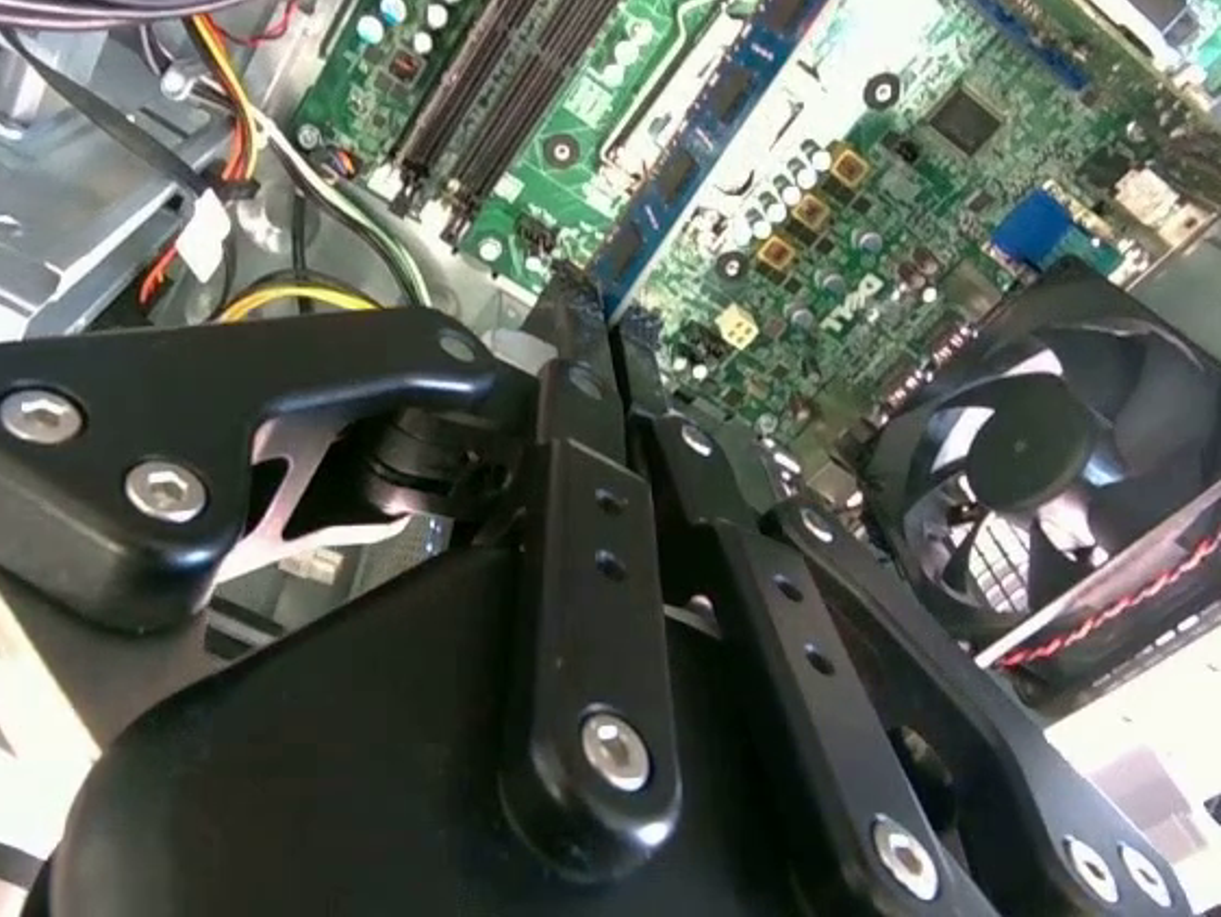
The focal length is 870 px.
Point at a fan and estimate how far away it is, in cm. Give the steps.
Position in the image: (1048, 463)
Edges: (904, 564), (1177, 335)
Size in pixels = √((1177 − 904)² + (564 − 335)²) = 356 px
True size ≈ 9.2 cm
Depth = focal length × true size ÷ size in pixels = 870 × 9.2 ÷ 356 = 22.5 cm
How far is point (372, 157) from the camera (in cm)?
29.2
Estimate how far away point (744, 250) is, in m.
0.306
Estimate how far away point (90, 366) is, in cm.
8.0
